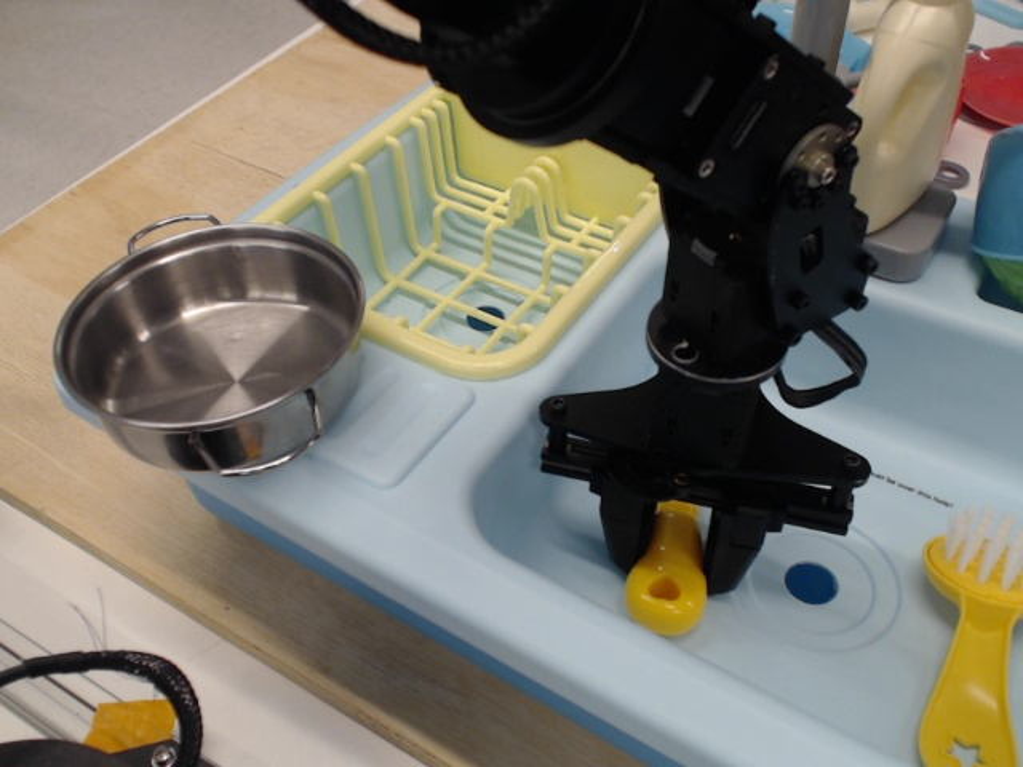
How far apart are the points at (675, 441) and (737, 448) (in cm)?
1.9
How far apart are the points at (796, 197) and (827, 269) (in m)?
0.037
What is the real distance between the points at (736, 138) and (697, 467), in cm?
12.6
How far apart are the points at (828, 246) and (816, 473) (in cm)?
8.5
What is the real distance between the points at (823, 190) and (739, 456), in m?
0.097
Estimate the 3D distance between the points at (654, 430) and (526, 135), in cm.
13.7
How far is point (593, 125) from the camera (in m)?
0.166
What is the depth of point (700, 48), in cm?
18.4
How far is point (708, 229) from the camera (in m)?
0.253
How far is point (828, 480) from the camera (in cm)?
29.5
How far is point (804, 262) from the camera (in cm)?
23.7
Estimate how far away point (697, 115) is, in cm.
19.5
